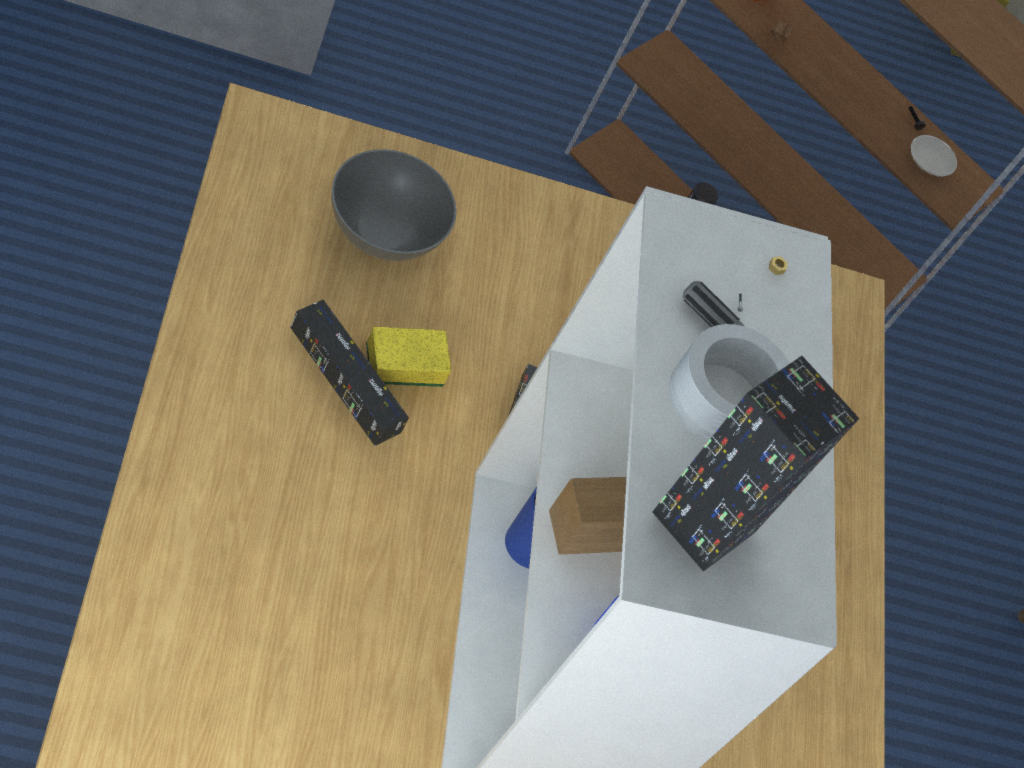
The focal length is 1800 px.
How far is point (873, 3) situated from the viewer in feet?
13.84

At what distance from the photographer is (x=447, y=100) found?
11.979 ft

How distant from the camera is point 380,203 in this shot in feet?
8.02

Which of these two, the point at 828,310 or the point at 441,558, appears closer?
the point at 828,310

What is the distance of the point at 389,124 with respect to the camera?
3.57 metres

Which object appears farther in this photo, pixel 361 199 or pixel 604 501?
pixel 361 199

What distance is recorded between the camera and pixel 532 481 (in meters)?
2.27

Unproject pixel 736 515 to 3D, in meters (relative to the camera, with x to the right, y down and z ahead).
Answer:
(0.187, 0.110, 1.503)

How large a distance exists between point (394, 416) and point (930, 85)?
7.582 feet

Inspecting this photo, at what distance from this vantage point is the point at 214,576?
209.1cm

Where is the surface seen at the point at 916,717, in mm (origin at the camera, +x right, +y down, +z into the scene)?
(724, 597, 3223)

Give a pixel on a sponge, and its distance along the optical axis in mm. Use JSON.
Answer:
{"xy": [409, 356], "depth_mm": 2287}

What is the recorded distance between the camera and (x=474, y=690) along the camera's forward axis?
210.9 centimetres

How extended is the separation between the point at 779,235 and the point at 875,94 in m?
1.49

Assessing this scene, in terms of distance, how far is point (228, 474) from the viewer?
2.17 metres

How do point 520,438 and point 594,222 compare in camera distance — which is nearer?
point 520,438

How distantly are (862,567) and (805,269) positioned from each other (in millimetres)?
704

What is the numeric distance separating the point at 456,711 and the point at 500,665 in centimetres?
8.4
